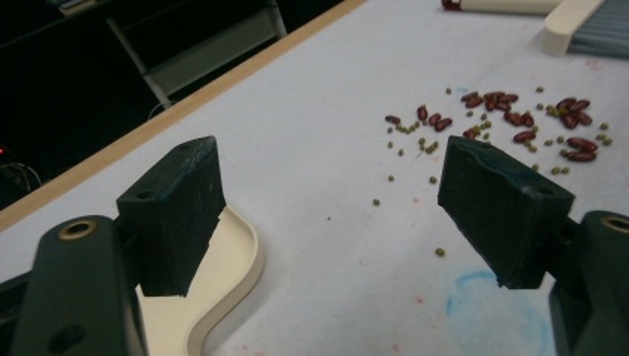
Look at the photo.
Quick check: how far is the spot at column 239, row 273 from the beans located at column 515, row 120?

23.9 centimetres

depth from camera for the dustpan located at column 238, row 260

23.1 centimetres

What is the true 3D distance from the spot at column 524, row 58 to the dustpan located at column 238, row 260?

32.3 centimetres

